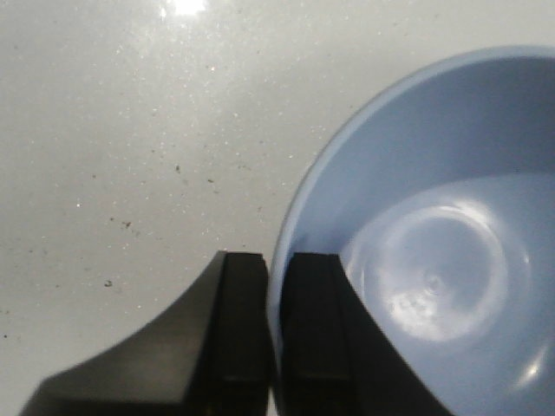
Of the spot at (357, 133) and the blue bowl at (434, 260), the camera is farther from the blue bowl at (434, 260).
